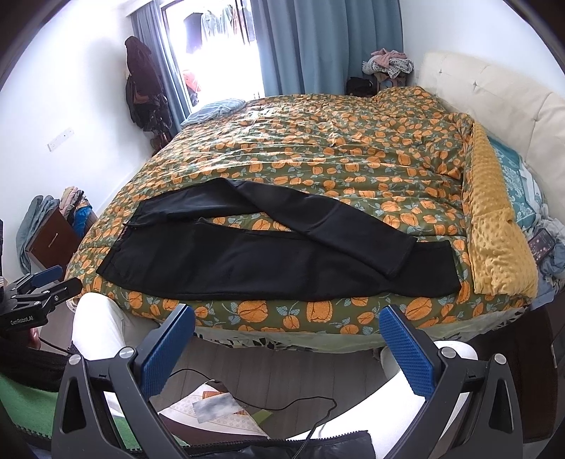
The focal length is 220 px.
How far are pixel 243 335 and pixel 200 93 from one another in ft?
11.92

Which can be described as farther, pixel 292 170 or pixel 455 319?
pixel 292 170

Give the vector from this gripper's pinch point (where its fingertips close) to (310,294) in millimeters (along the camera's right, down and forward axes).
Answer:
(43, 55, 251)

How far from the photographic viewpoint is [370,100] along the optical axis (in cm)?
129.5

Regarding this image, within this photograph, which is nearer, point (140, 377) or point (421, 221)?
point (140, 377)

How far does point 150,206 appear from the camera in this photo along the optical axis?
649mm

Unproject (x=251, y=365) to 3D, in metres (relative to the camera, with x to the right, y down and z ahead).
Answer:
(-0.132, 0.463, 0.724)

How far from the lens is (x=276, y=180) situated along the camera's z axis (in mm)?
661

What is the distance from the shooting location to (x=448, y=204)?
50.4 centimetres

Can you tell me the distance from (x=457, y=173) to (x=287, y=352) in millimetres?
898

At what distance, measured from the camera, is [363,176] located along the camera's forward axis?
2.027ft

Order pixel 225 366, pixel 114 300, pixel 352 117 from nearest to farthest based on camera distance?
pixel 114 300, pixel 225 366, pixel 352 117

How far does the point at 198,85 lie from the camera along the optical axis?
2581 mm

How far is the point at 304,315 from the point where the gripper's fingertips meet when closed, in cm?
26.2

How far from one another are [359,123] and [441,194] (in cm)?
61.7

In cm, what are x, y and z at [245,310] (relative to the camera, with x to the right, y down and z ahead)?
(-7.5, 12.3, 38.2)

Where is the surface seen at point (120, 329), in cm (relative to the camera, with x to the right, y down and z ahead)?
(-41.7, 21.9, 39.9)

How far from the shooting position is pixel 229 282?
0.41 m

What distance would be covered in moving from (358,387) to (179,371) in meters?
0.71

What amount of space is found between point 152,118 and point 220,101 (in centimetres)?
130.0

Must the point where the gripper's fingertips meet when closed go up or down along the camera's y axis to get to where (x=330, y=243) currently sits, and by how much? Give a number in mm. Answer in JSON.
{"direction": "up", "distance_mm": 36}

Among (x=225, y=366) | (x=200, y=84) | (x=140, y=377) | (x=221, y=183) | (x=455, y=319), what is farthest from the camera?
(x=200, y=84)

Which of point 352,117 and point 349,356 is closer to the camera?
point 349,356

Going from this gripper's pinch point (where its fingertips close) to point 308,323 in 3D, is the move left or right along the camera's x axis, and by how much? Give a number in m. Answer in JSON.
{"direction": "right", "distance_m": 0.039}

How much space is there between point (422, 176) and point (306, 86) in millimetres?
2117

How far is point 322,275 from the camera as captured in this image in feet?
1.32

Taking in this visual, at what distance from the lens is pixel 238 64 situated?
2.15m
